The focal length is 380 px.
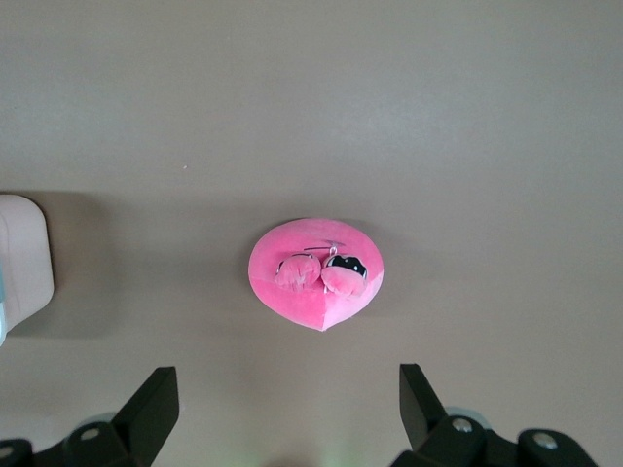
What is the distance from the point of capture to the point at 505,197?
22.64 inches

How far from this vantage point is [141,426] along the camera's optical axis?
0.12 metres

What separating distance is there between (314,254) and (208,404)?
1.309ft

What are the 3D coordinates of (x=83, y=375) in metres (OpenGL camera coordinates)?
(-0.416, -0.253, -0.672)

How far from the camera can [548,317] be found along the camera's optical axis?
610 millimetres

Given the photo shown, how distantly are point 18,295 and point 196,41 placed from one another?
44.8 cm

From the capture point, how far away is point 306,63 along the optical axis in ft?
1.81

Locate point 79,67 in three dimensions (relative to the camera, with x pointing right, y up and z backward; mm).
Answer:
(-356, 255, -567)

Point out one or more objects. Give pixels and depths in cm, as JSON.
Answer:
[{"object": "toy", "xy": [317, 272], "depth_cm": 44.1}]

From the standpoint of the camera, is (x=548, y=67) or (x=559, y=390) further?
(x=559, y=390)

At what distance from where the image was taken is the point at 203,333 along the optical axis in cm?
64.5

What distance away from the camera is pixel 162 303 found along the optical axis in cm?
63.8

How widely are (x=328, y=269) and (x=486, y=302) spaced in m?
0.32

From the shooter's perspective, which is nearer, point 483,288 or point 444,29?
point 444,29

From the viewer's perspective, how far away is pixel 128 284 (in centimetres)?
63.4

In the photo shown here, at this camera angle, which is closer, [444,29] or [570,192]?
[444,29]

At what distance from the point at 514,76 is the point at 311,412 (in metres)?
0.63

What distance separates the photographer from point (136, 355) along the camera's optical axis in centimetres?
65.9
